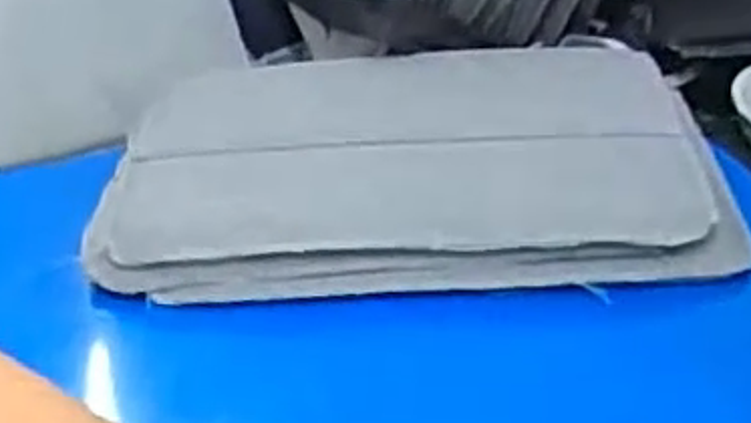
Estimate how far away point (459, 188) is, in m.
0.735
